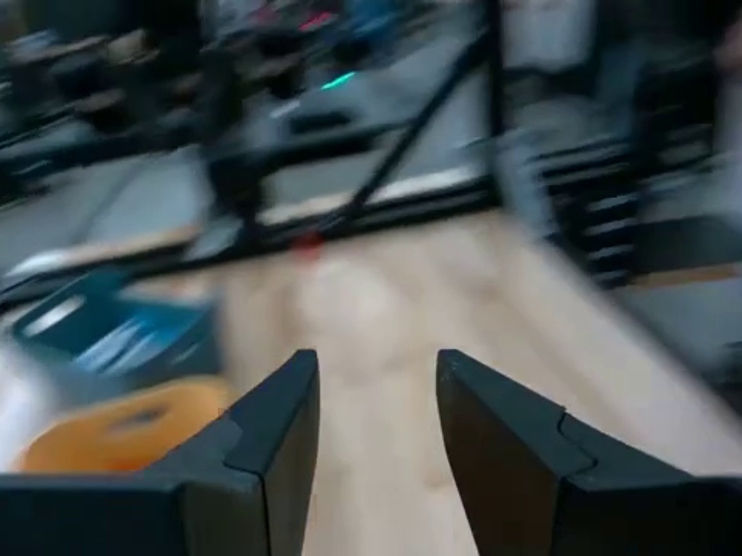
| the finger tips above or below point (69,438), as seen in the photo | above |
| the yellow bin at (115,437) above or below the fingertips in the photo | below |
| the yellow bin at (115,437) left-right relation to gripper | left |
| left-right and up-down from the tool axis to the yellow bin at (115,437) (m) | 0.18 left, 0.18 down |
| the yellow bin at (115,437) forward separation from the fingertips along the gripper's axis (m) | 0.22 |
